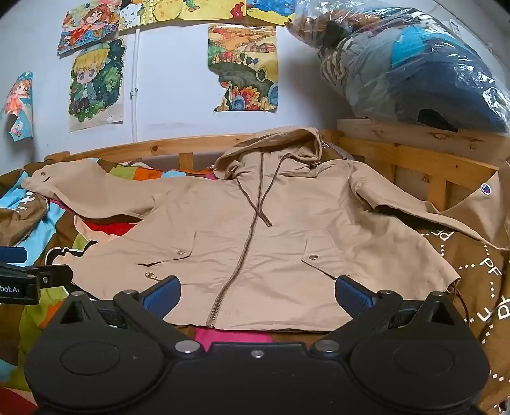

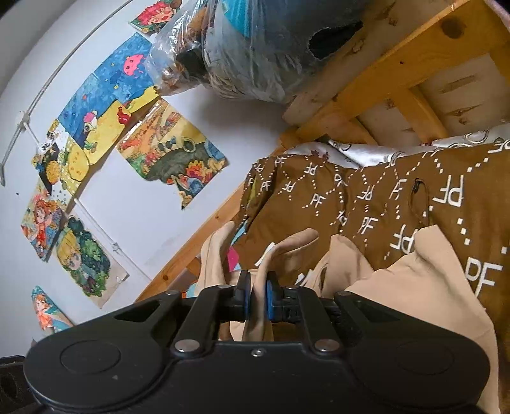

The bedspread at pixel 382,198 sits 285 millimetres from the camera.
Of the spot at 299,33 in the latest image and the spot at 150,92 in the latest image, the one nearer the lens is the spot at 299,33 in the latest image.
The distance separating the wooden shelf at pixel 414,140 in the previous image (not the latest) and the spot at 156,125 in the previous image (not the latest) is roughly 830 millimetres.
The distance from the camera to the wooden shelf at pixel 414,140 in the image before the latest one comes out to 460 millimetres.
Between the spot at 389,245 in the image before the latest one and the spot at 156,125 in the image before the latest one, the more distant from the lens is the spot at 156,125 in the image before the latest one.
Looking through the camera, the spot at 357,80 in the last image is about 309 millimetres away.
